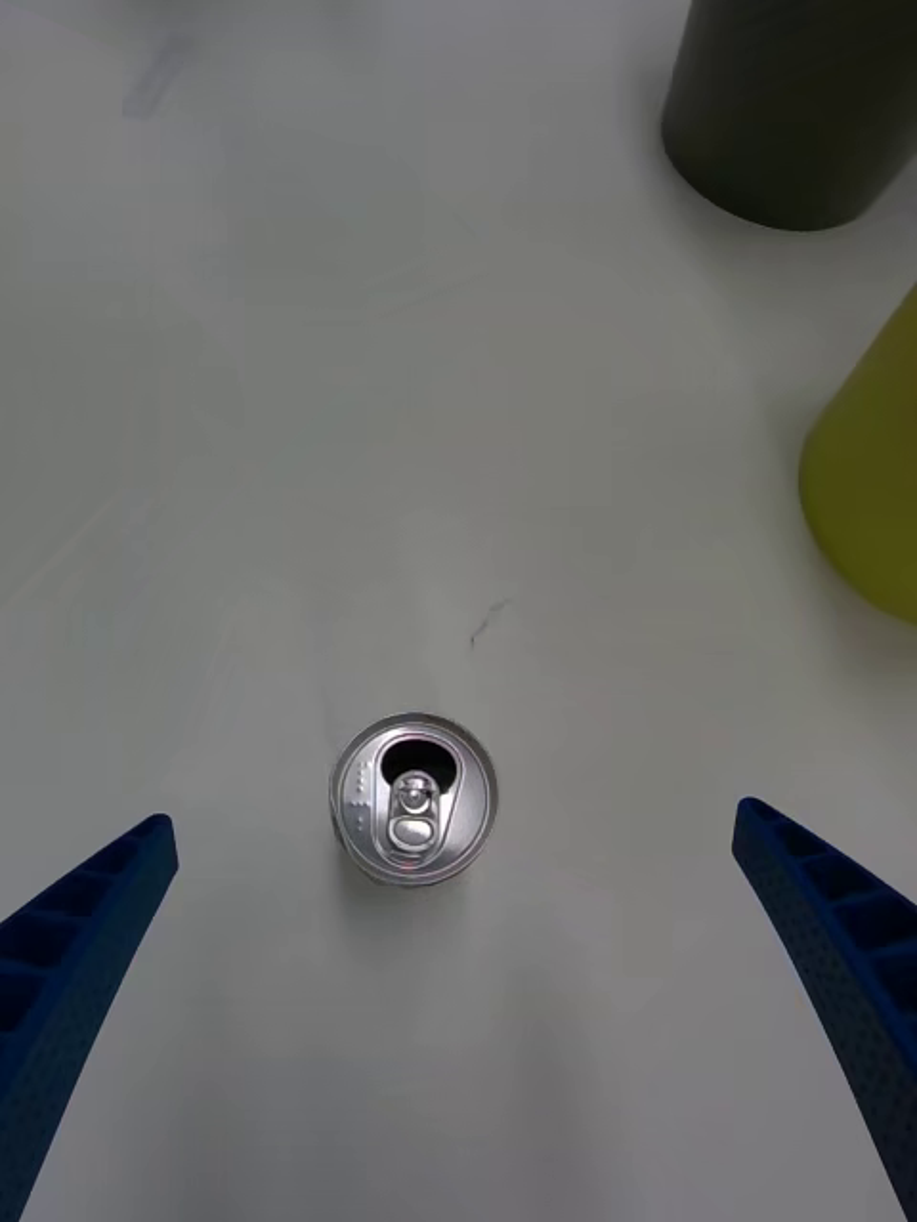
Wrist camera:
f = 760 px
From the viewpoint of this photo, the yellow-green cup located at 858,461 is 13.8 inches away.
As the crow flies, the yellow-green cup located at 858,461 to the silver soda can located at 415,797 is 10.6 inches.
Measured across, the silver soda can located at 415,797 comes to 2.0 inches.
